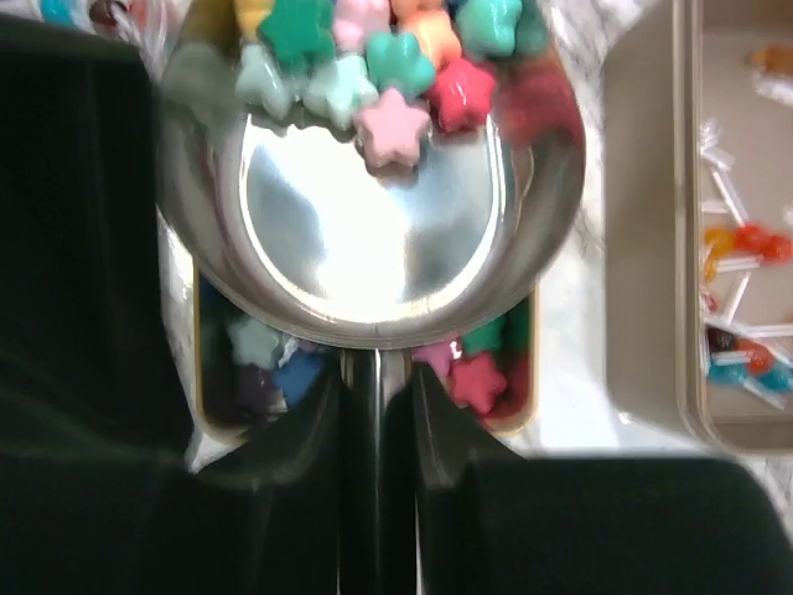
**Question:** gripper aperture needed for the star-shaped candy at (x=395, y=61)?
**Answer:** 2.0 cm

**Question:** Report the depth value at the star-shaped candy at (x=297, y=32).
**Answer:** 14.6 cm

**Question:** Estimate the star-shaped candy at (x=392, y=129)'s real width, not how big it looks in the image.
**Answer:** 2.3 cm

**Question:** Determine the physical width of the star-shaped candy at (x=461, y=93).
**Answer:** 1.9 cm

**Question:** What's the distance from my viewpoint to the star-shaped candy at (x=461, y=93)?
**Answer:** 15.4 cm

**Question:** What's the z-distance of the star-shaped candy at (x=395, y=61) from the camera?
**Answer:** 15.0 cm

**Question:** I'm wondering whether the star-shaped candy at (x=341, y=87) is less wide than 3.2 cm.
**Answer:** yep

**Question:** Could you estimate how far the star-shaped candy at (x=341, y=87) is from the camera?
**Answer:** 15.2 cm

